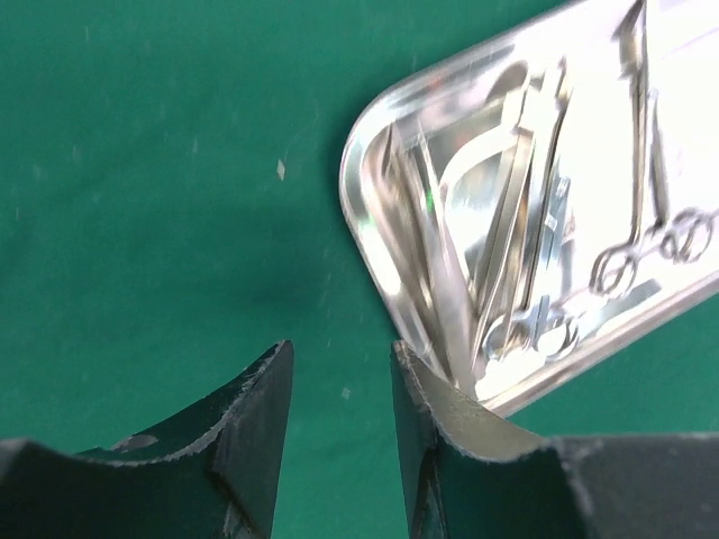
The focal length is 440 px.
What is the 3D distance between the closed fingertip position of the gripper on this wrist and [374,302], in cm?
4.5

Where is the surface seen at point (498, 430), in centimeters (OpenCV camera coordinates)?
(2.2, 2.7, 7.4)

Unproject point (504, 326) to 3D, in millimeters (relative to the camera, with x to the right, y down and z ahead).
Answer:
(66, 25, 210)

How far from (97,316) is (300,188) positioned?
8.9 centimetres

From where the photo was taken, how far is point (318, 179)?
16.5cm

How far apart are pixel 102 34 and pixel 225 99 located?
3.9 cm

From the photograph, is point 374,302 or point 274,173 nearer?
point 274,173

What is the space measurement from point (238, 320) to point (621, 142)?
7.28 inches

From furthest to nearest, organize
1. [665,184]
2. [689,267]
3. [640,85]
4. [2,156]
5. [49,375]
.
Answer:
[689,267] → [665,184] → [640,85] → [49,375] → [2,156]

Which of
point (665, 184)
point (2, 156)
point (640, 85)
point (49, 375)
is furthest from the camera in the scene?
point (665, 184)

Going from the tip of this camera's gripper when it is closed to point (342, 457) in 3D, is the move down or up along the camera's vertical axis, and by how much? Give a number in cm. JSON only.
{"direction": "down", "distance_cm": 6.6}

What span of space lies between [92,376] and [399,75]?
0.163 metres

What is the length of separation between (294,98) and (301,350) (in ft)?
0.331

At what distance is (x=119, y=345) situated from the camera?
0.166m

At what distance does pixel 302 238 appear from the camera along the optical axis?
172 mm

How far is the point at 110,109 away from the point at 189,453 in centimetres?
12.5

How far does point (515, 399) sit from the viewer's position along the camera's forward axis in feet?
0.738

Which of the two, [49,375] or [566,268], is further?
[566,268]

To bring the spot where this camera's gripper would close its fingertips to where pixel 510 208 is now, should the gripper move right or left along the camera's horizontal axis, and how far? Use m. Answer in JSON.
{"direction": "right", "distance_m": 0.071}

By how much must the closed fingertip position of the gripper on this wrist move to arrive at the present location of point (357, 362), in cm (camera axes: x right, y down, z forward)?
(0.4, 1.6, 4.9)

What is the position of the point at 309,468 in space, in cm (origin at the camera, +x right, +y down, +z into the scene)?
(-2.8, 9.4, 21.0)

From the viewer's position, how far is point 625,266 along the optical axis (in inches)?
8.64

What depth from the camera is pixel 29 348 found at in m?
0.158

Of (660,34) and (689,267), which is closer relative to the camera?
(660,34)

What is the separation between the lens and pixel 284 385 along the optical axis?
0.127 metres

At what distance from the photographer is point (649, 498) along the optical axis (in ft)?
0.101

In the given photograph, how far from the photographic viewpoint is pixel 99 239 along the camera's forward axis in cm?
15.2
